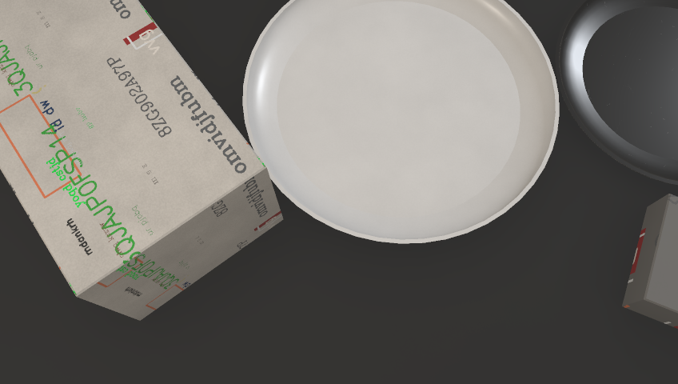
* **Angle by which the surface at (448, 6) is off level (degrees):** 24°
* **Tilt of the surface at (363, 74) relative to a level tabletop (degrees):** 0°
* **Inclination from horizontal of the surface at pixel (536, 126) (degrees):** 31°
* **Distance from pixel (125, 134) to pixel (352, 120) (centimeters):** 14 centimeters
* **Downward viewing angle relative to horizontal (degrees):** 70°
